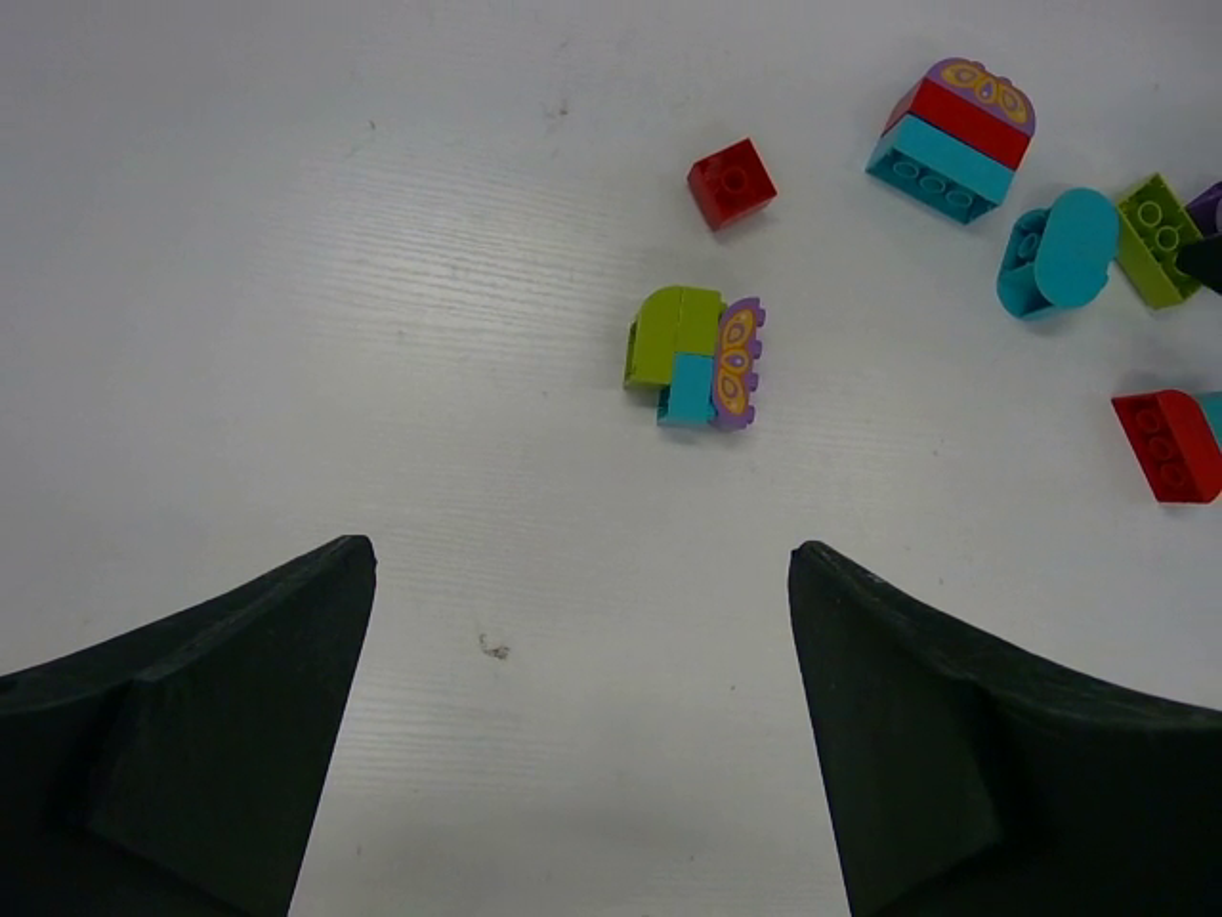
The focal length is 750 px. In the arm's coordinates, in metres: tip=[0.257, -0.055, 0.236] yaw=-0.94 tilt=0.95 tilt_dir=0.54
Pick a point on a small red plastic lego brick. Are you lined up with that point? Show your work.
Small red plastic lego brick: pixel (732, 186)
Going straight down, the gripper lands at: (535, 531)
Error right in the image ≈ 0.093 m
Error up in the image ≈ 0.168 m
Image right, in the arm's axes = (cos(yaw), sin(yaw)) = (cos(-0.94), sin(-0.94)) = (0.590, -0.808)
Image up, in the arm's axes = (-sin(yaw), cos(yaw)) = (0.808, 0.590)
Move = error right × image right + error up × image up = 0.093 × (0.590, -0.808) + 0.168 × (0.808, 0.590) = (0.191, 0.024) m
New position = tip + move = (0.257, -0.055) + (0.191, 0.024) = (0.448, -0.031) m
Length of the move = √(0.191² + 0.024²) = 0.193 m
Lined up (within 0.02 m)? 0.193 ≥ 0.02, so no
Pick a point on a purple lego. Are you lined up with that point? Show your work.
Purple lego: pixel (745, 316)
Going straight down, the gripper lands at: (535, 531)
Error right in the image ≈ 0.097 m
Error up in the image ≈ 0.102 m
Image right, in the arm's axes = (cos(yaw), sin(yaw)) = (cos(-0.94), sin(-0.94)) = (0.590, -0.808)
Image up, in the arm's axes = (-sin(yaw), cos(yaw)) = (0.808, 0.590)
Move = error right × image right + error up × image up = 0.097 × (0.590, -0.808) + 0.102 × (0.808, 0.590) = (0.140, -0.018) m
New position = tip + move = (0.257, -0.055) + (0.140, -0.018) = (0.397, -0.073) m
Length of the move = √(0.140² + (-0.018)²) = 0.141 m
Lined up (within 0.02 m)? 0.141 ≥ 0.02, so no
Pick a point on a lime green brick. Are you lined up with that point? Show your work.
Lime green brick: pixel (1156, 224)
Going straight down, the gripper lands at: (535, 531)
Error right in the image ≈ 0.318 m
Error up in the image ≈ 0.159 m
Image right, in the arm's axes = (cos(yaw), sin(yaw)) = (cos(-0.94), sin(-0.94)) = (0.590, -0.808)
Image up, in the arm's axes = (-sin(yaw), cos(yaw)) = (0.808, 0.590)
Move = error right × image right + error up × image up = 0.318 × (0.590, -0.808) + 0.159 × (0.808, 0.590) = (0.316, -0.163) m
New position = tip + move = (0.257, -0.055) + (0.316, -0.163) = (0.573, -0.218) m
Length of the move = √(0.316² + (-0.163)²) = 0.356 m
Lined up (within 0.02 m)? 0.356 ≥ 0.02, so no
